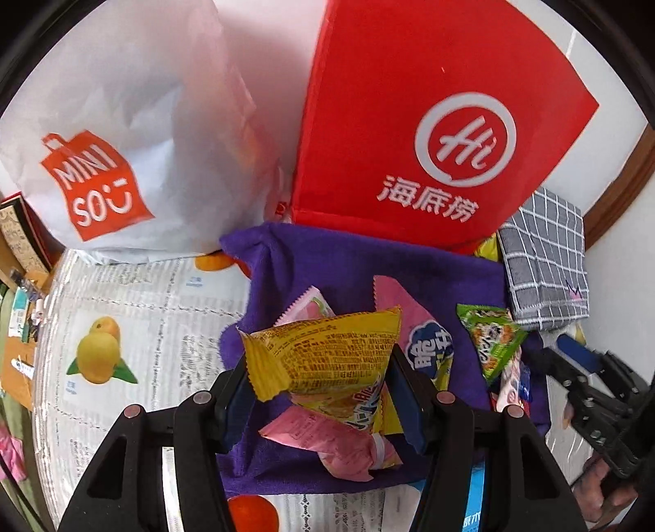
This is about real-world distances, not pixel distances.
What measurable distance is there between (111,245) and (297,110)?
22.8 cm

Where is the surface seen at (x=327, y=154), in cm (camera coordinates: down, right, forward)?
(-8.9, 0.3, 15.7)

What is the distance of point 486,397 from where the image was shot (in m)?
0.21

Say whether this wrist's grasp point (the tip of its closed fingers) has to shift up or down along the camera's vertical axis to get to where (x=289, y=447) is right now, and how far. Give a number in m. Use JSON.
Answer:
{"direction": "down", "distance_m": 0.076}

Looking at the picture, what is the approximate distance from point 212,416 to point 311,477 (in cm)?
10.7

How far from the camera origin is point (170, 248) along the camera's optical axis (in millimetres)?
189

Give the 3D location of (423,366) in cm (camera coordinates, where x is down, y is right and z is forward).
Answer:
(5.1, 6.2, 14.0)

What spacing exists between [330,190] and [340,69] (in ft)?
0.33

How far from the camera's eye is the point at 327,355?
8.6 centimetres

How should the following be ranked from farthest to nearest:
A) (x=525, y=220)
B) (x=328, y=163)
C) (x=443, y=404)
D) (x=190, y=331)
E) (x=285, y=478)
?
(x=525, y=220) → (x=190, y=331) → (x=328, y=163) → (x=285, y=478) → (x=443, y=404)

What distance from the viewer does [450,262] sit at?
24.4cm

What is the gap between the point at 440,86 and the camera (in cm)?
10.2

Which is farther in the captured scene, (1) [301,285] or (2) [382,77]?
(1) [301,285]

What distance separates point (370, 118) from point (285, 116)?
0.15 metres

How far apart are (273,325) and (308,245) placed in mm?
77

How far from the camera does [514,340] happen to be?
18.9 cm

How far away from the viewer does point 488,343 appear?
20.8cm

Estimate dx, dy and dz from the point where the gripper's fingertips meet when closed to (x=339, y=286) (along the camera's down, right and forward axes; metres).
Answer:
(-0.032, 0.015, 0.101)

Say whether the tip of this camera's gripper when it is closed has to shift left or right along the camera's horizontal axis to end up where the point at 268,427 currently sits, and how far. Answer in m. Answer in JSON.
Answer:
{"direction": "left", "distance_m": 0.034}

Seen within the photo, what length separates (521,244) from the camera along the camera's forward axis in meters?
0.24

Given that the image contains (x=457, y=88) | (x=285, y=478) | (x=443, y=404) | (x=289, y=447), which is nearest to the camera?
(x=443, y=404)

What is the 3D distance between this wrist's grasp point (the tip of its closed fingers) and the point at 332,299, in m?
0.10

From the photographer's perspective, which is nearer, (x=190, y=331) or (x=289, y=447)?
(x=289, y=447)

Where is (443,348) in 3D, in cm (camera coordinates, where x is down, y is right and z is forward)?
(4.1, 7.6, 14.3)

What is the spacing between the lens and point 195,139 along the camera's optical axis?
0.366 feet

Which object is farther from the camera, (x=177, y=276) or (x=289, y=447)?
(x=177, y=276)

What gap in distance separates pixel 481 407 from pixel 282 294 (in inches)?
9.11
